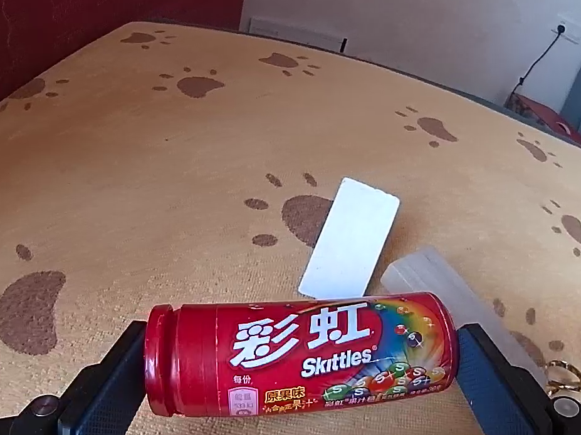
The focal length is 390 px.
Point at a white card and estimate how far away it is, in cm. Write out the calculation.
Pixel: (360, 218)
Edge pixels: (320, 233), (379, 257)
Size in pixels = √((379 - 320)² + (257 - 233)²) = 64 px
Actual size ≈ 2.9 cm
Distance = focal length · actual size / size in pixels = 390 · 2.9 / 64 = 17.7 cm
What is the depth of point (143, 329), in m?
0.099
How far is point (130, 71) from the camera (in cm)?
30.7
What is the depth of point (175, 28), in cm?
41.3
